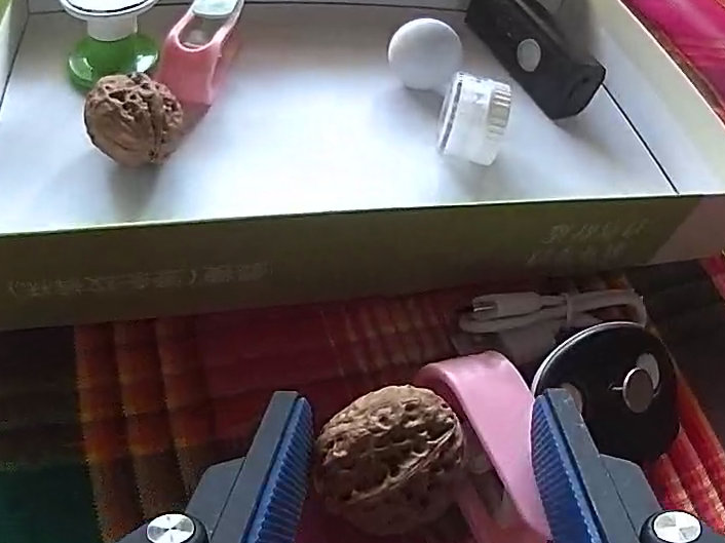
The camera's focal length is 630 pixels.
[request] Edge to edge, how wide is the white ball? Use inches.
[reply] I'd say 1.0 inches.
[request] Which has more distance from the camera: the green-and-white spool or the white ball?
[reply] I'd go with the white ball.
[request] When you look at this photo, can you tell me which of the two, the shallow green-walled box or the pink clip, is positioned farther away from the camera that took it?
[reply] The pink clip is more distant.
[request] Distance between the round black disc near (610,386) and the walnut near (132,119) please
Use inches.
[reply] About 5.4 inches, straight-line.
